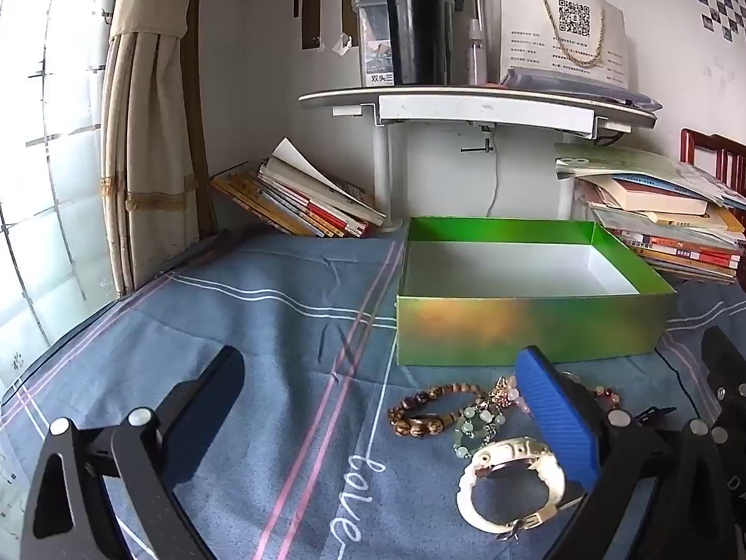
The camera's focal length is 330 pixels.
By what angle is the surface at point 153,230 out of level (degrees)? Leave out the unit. 77
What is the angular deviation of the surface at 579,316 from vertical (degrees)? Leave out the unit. 1
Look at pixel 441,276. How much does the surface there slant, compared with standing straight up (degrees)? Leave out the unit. 86
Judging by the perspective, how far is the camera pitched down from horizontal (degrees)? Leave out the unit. 28
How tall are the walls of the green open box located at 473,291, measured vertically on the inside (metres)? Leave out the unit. 0.070
